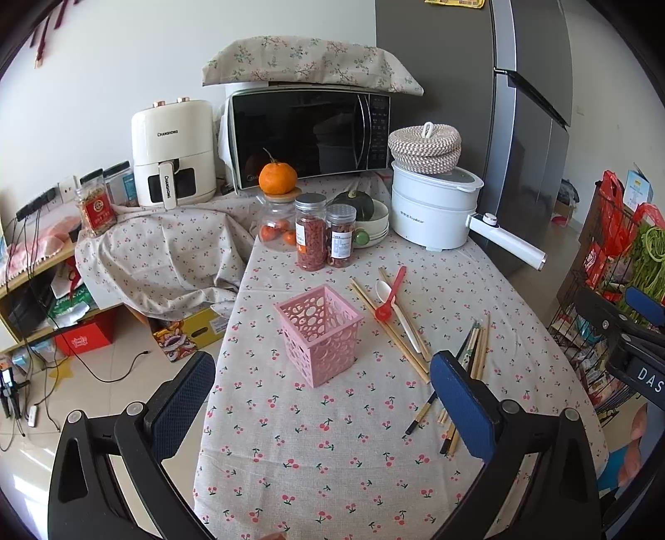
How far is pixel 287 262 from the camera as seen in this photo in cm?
54.6

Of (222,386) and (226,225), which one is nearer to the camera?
(222,386)

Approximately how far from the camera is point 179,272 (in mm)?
603

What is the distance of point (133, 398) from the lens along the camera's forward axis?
557mm

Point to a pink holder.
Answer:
(320, 332)

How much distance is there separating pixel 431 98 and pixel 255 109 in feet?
1.89

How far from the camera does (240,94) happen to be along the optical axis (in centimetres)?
44.1

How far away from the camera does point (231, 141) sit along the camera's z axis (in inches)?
20.01

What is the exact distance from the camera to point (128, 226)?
51.4 cm

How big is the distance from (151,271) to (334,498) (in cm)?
64.6

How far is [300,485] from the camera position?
0.21 m

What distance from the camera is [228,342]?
0.38m

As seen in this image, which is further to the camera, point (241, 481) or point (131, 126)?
point (131, 126)

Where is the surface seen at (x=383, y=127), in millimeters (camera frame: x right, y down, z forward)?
(174, -455, 647)

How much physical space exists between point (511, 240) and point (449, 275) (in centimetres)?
17.1

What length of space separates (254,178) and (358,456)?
2.004ft

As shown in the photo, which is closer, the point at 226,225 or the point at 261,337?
the point at 261,337

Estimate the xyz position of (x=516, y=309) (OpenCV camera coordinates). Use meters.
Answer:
(0.398, 0.060, 0.419)
